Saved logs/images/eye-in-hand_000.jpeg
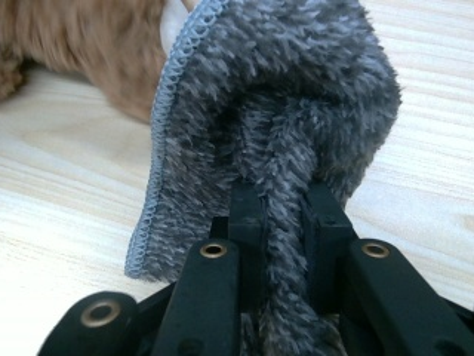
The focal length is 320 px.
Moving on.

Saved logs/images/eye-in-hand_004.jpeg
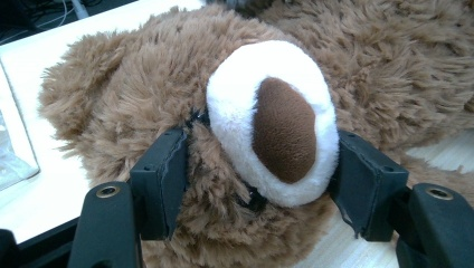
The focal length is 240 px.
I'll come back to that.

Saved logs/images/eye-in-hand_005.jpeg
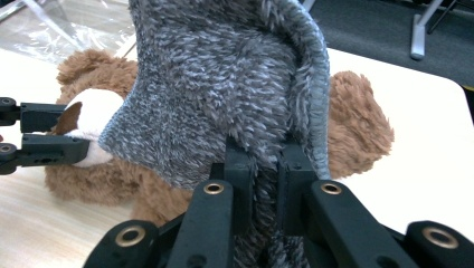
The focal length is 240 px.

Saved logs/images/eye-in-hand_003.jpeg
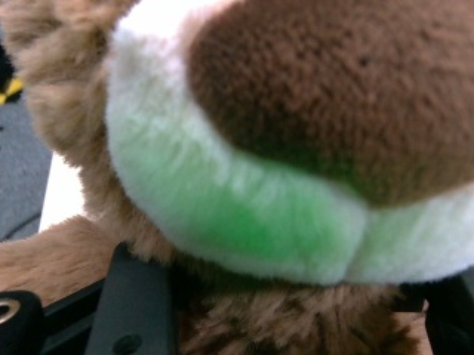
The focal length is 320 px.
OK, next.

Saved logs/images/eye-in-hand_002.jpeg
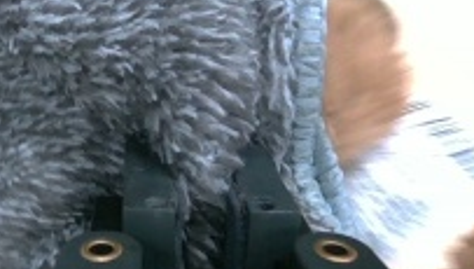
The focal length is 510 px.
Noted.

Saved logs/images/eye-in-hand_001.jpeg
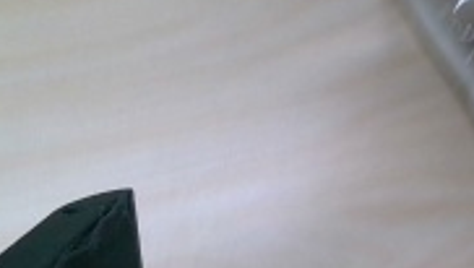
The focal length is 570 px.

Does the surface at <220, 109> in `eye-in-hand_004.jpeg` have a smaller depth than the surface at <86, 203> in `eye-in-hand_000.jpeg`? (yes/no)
yes

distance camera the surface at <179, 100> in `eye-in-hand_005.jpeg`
11.3 cm

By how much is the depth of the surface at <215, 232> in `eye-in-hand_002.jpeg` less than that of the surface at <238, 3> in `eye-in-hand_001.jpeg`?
19.4 cm

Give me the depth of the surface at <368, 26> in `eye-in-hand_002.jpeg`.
30.4 cm

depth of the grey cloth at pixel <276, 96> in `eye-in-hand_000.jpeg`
8.2 cm

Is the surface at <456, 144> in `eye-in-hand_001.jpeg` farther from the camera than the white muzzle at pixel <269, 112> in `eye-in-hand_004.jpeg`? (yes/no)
yes

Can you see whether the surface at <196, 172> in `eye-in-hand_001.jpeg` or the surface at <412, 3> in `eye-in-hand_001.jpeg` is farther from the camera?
the surface at <412, 3> in `eye-in-hand_001.jpeg`

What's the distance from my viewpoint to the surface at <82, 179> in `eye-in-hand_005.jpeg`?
21.2 cm

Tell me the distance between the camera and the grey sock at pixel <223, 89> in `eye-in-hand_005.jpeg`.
9.5 cm

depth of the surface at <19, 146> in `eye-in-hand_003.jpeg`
107.6 cm

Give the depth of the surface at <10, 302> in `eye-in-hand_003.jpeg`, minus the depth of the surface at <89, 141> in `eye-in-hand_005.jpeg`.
-12.1 cm

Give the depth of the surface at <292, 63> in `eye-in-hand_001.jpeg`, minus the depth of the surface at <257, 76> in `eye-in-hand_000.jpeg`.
18.4 cm

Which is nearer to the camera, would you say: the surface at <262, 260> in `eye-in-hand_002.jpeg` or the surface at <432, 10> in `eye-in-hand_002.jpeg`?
the surface at <262, 260> in `eye-in-hand_002.jpeg`

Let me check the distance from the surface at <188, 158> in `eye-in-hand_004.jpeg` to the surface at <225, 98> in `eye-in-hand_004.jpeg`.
2.6 cm

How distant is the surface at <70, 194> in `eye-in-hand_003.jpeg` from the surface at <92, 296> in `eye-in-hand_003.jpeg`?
23.4 cm

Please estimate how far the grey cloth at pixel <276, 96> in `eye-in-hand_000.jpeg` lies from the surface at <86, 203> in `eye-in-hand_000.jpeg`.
13.0 cm

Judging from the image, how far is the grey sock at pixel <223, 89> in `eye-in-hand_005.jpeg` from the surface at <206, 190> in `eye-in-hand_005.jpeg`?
4.2 cm

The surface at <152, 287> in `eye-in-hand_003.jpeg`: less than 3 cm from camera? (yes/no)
no

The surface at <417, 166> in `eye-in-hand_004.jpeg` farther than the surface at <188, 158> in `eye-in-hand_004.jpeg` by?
4.2 cm

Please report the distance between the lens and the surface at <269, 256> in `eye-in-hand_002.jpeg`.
7.9 cm

